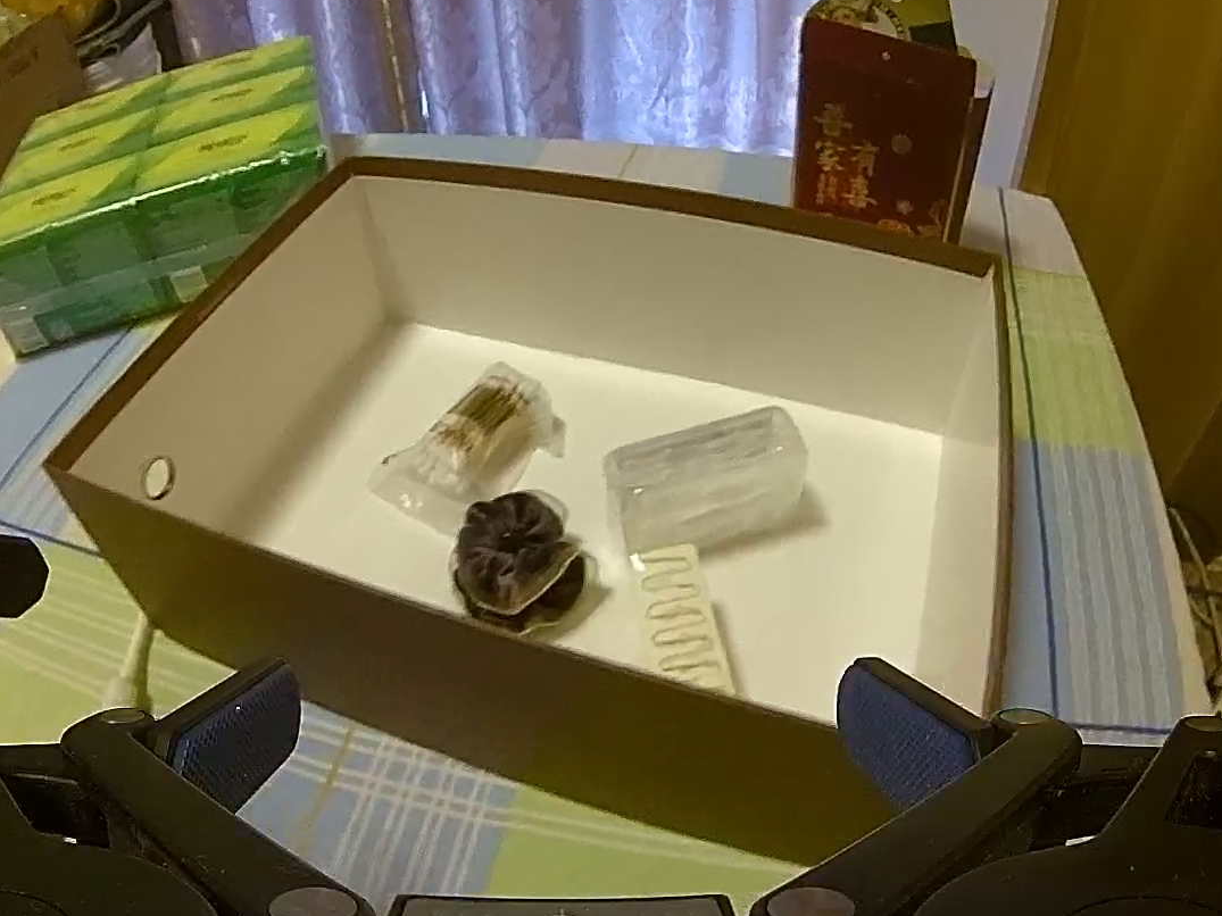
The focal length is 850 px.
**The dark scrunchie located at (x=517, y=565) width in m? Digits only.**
0.056

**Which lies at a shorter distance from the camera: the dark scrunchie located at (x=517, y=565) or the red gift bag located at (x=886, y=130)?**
dark scrunchie

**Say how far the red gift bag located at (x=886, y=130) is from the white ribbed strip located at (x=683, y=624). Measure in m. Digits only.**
0.308

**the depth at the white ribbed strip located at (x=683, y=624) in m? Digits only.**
0.310

